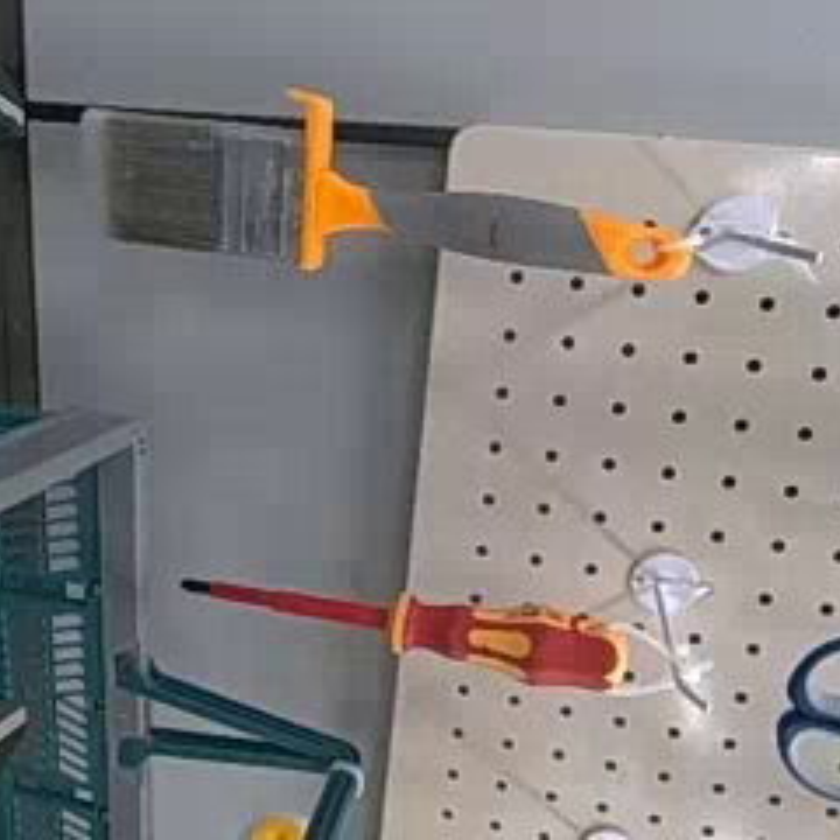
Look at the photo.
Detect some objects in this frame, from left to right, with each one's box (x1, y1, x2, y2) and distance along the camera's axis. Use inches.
1. paint brush: [84, 91, 693, 280]; 11.7 in
2. red and yellow screwdriver: [182, 581, 630, 693]; 12.2 in
3. white plastic hook: [630, 550, 710, 710]; 15.2 in
4. white plastic hook: [686, 196, 822, 273]; 12.6 in

